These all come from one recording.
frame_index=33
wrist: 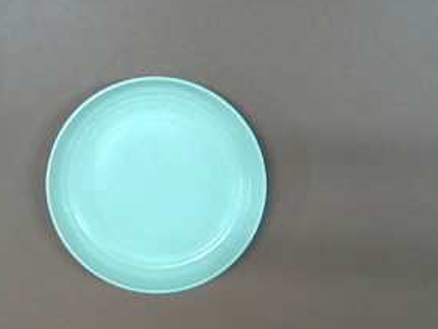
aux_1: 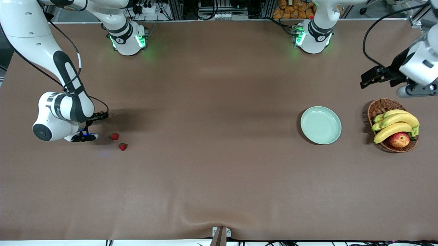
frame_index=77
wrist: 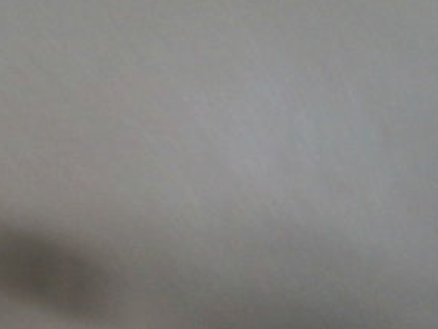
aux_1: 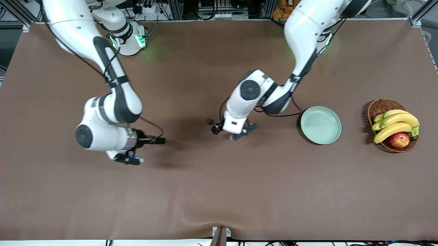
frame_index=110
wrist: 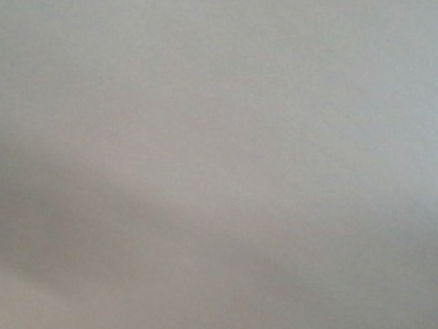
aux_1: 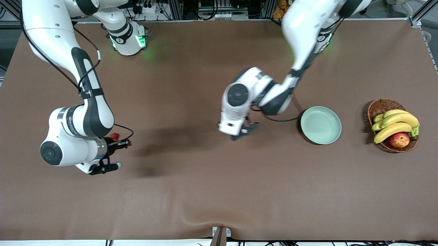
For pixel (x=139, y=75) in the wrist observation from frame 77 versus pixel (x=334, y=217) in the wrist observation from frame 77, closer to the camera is pixel (x=139, y=75) in the wrist observation from frame 77.
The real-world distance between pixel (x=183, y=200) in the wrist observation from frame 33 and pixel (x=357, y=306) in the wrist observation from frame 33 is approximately 20.3cm.
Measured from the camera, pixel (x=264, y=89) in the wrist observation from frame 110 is 25.0cm away.
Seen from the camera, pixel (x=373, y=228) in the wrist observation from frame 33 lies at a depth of 58.8cm.
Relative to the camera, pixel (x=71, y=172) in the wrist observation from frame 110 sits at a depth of 25.3cm.
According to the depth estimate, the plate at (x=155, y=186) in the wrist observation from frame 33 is 56.3cm from the camera.
